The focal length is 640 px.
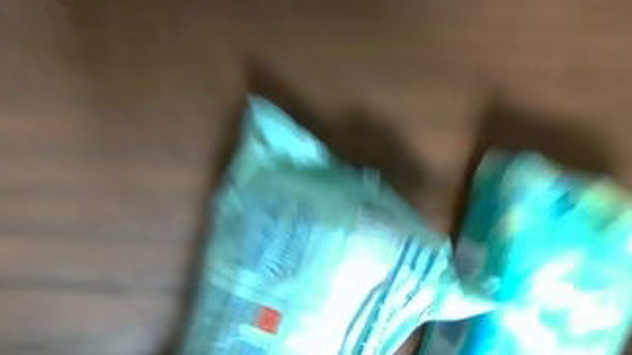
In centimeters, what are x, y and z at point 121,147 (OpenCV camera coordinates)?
(-5.0, -0.8, 16.6)

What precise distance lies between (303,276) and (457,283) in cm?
3.7

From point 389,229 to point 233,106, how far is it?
0.180 feet

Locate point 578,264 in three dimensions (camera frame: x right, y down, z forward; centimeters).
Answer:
(6.8, 2.3, 16.3)

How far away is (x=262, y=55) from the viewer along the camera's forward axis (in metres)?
0.171

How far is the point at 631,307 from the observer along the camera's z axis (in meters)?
0.173

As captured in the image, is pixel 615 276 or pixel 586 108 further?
pixel 586 108

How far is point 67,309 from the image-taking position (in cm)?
16.9

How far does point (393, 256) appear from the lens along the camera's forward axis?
148mm

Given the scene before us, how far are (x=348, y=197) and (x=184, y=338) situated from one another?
64mm

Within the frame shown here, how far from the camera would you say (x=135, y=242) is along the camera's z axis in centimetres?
17.0

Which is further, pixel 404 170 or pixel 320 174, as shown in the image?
pixel 404 170

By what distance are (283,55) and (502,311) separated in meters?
0.089

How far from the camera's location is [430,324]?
0.604 feet

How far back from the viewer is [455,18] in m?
0.181

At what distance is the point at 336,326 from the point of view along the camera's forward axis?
0.480 ft

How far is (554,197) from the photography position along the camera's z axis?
16.4 centimetres

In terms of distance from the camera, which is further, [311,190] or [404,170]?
[404,170]

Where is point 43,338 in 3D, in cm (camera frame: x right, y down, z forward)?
(-7.2, 4.3, 16.9)

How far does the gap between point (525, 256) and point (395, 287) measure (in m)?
0.039

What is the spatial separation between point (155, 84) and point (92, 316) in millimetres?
64
